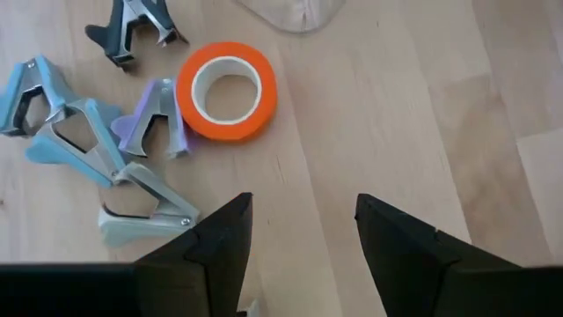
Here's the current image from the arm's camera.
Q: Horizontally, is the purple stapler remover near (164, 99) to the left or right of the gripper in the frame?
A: left
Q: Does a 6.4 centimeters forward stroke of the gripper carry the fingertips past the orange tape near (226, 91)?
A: no
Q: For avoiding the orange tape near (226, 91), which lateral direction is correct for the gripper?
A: right
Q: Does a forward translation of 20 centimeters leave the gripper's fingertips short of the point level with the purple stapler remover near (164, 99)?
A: no
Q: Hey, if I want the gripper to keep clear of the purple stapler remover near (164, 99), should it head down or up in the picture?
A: down
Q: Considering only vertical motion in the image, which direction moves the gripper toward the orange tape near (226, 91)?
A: up
